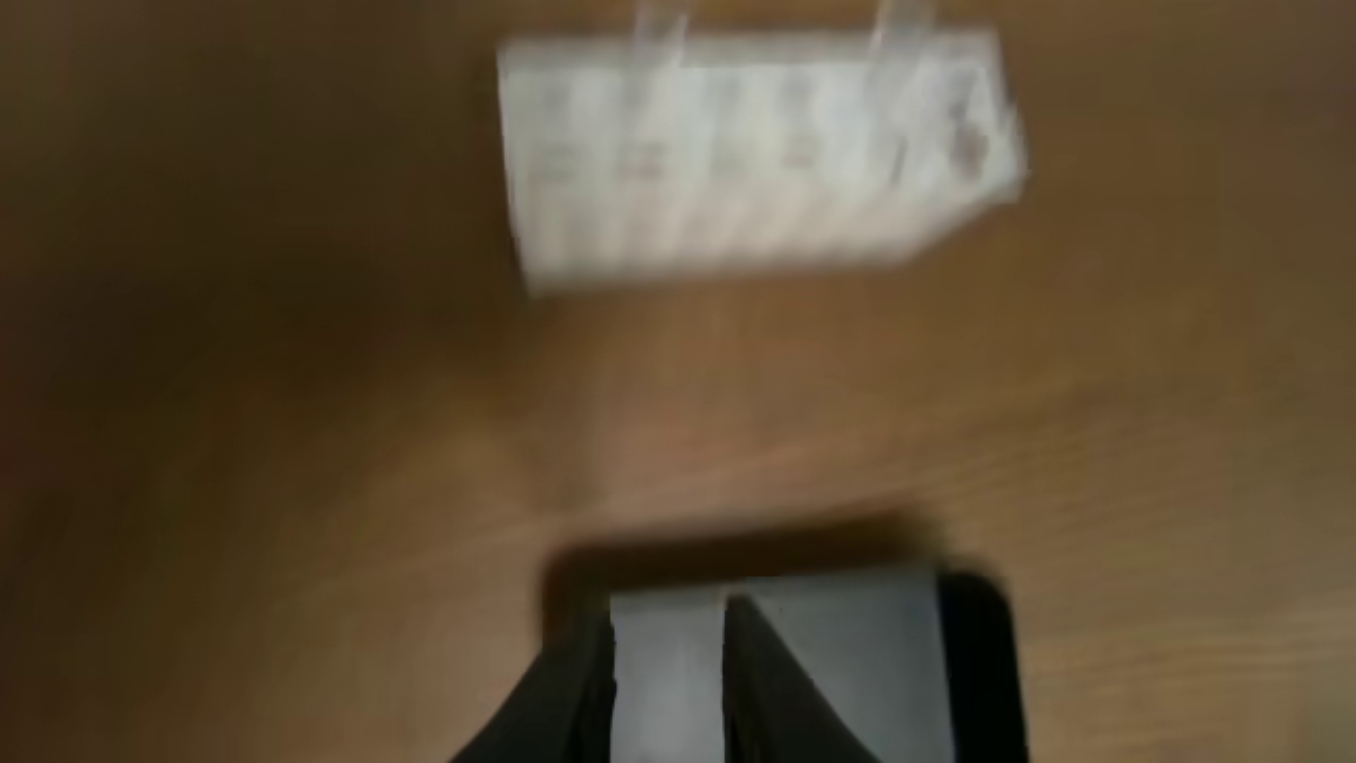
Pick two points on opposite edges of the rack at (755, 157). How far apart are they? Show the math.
Real size ≈ 18.5 cm
Edge pixels: (502, 155), (1015, 111)
Apparent size = √((1015 − 502)² + (155 − 111)²) = 515 px
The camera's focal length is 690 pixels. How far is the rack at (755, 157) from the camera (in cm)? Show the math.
Distance from the camera = focal length × real size ÷ apparent size = 690 × 18.5 ÷ 515 = 24.8 cm
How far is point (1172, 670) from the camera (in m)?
0.327
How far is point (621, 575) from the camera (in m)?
0.294
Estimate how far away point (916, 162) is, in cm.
24.3
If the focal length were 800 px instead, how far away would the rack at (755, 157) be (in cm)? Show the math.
Distance from the camera = focal length × real size ÷ apparent size = 800 × 18.5 ÷ 515 = 28.7 cm
